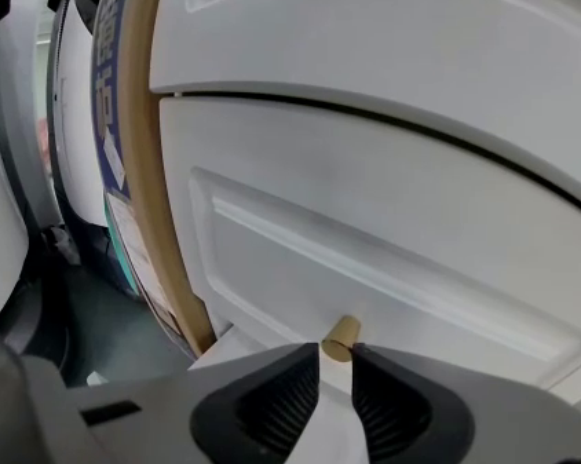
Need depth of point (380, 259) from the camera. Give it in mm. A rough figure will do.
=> 87 millimetres
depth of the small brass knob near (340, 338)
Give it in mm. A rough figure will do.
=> 108 millimetres
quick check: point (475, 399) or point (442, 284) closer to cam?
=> point (475, 399)
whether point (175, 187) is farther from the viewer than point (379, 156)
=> yes
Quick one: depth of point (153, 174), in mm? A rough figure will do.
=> 180 millimetres
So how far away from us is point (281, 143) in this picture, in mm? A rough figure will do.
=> 90 millimetres
